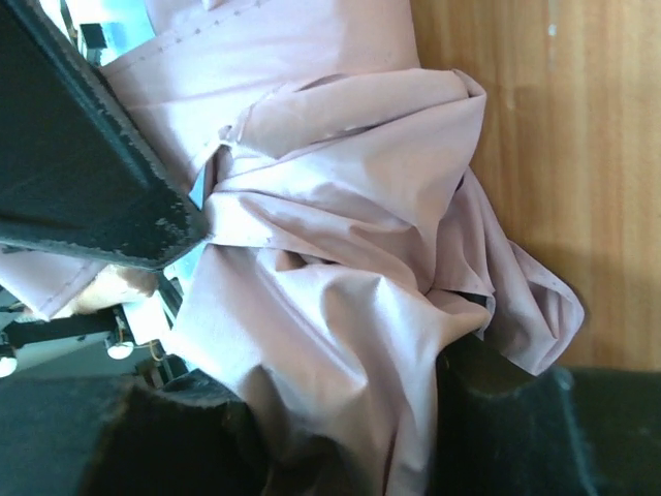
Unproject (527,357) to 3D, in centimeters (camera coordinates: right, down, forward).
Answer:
(4.4, 2.5, 9.7)

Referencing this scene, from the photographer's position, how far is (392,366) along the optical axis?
2.97 inches

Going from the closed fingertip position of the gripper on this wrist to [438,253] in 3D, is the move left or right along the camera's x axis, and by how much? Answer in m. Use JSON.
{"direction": "right", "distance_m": 0.017}

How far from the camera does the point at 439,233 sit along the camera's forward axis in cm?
9.2

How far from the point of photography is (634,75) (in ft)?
0.235

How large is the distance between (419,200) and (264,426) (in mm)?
46

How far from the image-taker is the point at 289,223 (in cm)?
8.0

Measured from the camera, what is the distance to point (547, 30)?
0.270 feet

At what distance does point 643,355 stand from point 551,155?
0.148ft

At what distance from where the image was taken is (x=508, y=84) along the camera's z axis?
3.69 inches

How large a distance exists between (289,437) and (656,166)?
0.078 metres

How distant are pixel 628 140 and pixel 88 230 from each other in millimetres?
94

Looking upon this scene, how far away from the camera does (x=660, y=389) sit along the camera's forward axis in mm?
32

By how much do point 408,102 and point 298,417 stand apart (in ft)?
0.192

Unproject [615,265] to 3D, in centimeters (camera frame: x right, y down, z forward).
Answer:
(5.7, 0.3, 8.5)

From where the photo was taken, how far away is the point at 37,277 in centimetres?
8.9

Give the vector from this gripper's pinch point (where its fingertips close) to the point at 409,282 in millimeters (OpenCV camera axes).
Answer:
(9, -11, -70)

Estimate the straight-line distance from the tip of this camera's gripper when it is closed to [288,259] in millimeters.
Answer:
72

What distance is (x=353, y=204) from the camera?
0.080 m

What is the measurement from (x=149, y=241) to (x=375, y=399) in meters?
0.046

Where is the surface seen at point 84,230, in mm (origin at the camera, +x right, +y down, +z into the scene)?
(-39, -3, 73)
